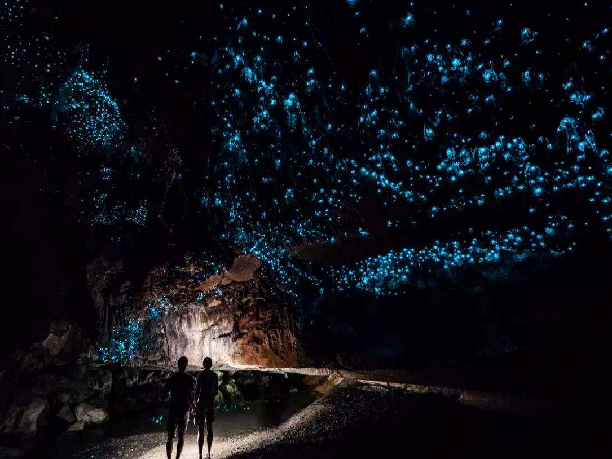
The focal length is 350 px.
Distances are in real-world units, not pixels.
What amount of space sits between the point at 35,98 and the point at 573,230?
9079 mm

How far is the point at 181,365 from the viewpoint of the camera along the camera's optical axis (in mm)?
5247

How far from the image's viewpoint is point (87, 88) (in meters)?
5.98

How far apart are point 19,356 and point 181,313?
14.5 feet

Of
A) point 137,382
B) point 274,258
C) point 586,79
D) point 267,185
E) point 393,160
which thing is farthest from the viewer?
point 137,382

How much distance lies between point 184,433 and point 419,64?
5789 mm

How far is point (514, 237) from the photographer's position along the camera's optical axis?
17.9 ft

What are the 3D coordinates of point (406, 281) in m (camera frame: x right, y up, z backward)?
(1.94, -1.01, -6.69)

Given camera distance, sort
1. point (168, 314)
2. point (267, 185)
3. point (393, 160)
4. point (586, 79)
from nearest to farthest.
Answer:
point (586, 79)
point (393, 160)
point (267, 185)
point (168, 314)

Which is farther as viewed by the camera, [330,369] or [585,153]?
[330,369]

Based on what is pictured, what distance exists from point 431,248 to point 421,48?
11.8 ft

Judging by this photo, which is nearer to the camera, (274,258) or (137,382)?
(274,258)

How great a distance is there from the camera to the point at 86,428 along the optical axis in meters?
9.90

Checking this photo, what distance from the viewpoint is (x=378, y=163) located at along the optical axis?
5014 millimetres

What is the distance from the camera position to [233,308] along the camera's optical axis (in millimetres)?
8855

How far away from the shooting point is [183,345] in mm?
9146

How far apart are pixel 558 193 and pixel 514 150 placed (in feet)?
3.14

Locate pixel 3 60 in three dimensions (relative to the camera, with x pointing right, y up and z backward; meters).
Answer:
(-4.79, 2.69, -5.73)

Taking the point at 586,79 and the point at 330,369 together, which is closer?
the point at 586,79

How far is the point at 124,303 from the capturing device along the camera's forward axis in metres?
9.20

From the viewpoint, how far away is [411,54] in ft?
12.6

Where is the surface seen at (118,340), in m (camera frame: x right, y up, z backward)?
(-5.07, -3.00, -9.57)

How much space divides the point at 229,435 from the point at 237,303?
2.91 metres
